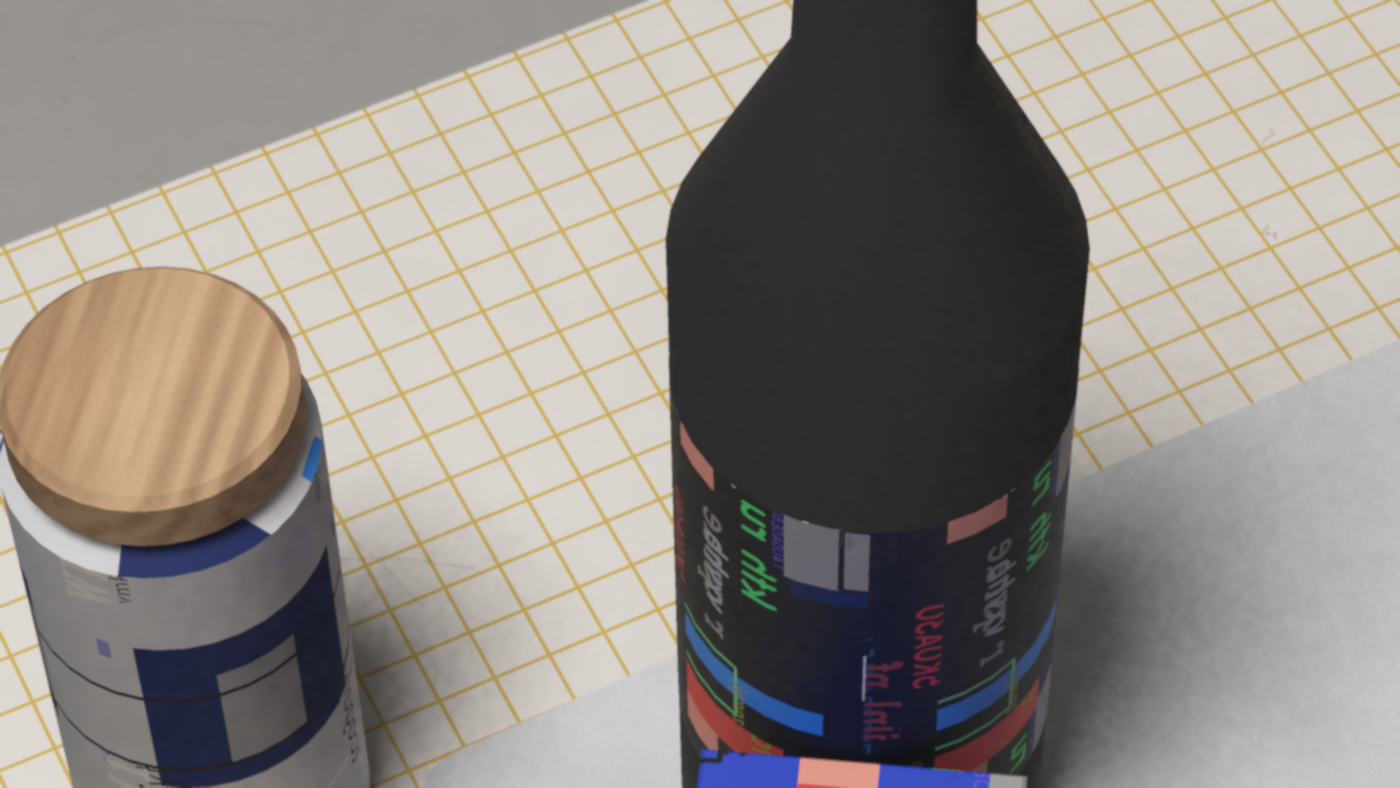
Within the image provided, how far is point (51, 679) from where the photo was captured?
2.908 ft

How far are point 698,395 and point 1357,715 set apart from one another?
22.1cm

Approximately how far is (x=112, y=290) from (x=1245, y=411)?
28.8cm

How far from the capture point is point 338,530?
3.267 feet

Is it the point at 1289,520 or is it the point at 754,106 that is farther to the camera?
the point at 1289,520

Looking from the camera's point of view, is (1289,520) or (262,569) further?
(1289,520)

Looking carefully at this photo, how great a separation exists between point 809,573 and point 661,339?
20.7 cm

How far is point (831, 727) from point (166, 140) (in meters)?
1.434

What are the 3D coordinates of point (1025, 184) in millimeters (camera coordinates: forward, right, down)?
(778, 56, -36)

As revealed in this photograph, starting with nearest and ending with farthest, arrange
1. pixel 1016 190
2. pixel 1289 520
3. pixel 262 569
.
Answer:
pixel 1016 190
pixel 262 569
pixel 1289 520

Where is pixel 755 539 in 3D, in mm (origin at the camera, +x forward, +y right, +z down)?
(826, 10, 27)

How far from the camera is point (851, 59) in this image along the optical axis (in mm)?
743

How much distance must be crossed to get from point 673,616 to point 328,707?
4.33 inches

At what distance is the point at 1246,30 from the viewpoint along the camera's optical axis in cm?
107.9

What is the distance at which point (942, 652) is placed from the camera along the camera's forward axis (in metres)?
0.848

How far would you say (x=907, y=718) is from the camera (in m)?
0.864

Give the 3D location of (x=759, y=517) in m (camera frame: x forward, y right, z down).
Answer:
(0.820, 0.011, 0.023)

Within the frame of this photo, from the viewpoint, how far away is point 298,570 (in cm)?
85.2

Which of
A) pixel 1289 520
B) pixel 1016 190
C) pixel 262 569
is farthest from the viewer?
pixel 1289 520

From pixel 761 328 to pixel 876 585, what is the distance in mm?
67

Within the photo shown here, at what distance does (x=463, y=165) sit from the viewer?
1.057 metres

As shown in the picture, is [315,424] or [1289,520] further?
[1289,520]

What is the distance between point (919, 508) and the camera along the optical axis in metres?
0.807
